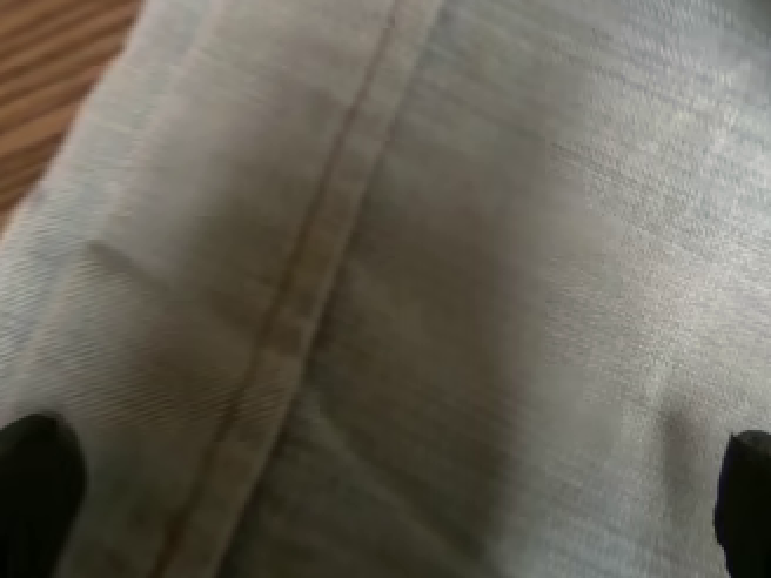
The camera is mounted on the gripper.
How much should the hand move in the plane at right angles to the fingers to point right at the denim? Right by 35mm and up by 21mm.
